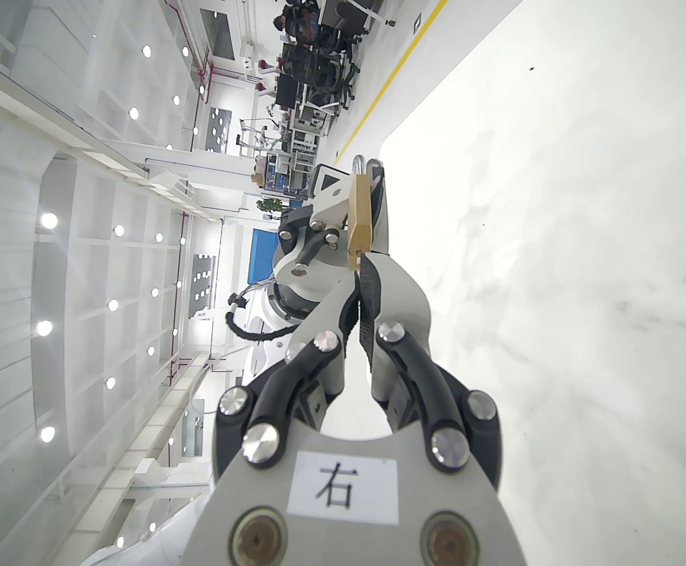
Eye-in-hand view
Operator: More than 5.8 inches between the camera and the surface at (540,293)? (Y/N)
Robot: Y
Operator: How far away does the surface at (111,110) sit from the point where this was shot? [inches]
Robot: 135.5 inches
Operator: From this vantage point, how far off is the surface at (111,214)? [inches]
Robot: 152.0 inches
